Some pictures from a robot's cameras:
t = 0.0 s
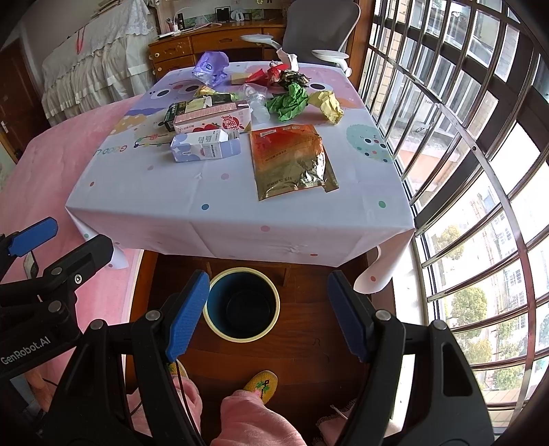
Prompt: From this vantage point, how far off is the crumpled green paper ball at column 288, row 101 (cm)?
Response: 35.9 cm.

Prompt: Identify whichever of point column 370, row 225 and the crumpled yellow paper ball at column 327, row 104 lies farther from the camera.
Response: The crumpled yellow paper ball at column 327, row 104.

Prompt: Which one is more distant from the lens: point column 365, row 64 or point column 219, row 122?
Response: Point column 365, row 64.

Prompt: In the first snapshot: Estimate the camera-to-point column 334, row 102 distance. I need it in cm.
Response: 34.7 cm.

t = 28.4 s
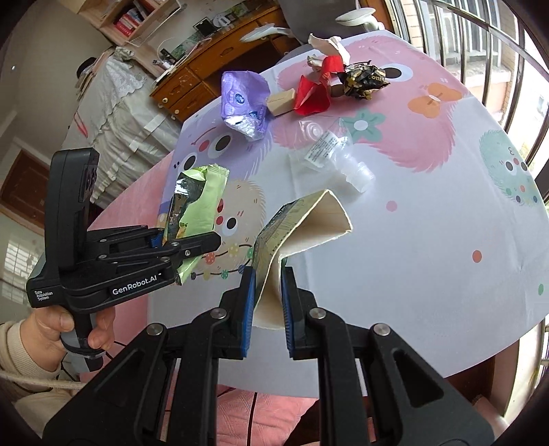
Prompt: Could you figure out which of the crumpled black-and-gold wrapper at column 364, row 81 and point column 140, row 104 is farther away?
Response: Point column 140, row 104.

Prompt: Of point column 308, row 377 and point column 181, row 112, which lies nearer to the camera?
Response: Point column 308, row 377.

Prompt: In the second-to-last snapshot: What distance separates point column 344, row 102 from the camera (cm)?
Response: 43.9 cm.

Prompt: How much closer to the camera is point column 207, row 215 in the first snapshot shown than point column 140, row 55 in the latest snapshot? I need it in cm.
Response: 71.0 cm.

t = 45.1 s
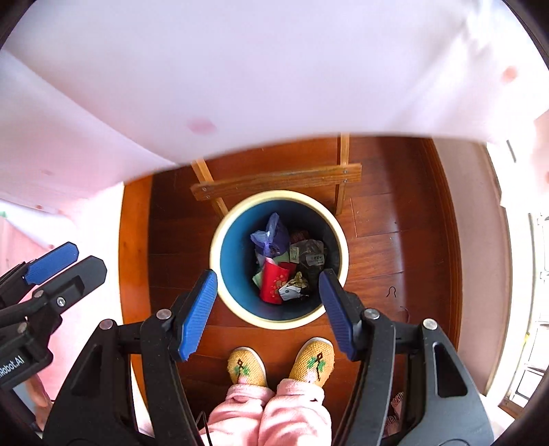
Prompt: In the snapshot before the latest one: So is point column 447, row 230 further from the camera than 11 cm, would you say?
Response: Yes.

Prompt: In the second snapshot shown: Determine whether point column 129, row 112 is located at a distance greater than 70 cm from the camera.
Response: Yes.

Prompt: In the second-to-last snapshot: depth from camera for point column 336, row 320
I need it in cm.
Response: 7.0 cm.

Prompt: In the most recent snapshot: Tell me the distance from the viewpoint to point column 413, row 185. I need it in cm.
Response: 57.3 cm.

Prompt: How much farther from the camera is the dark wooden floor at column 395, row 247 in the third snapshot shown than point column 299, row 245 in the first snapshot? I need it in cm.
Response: 23.8 cm.

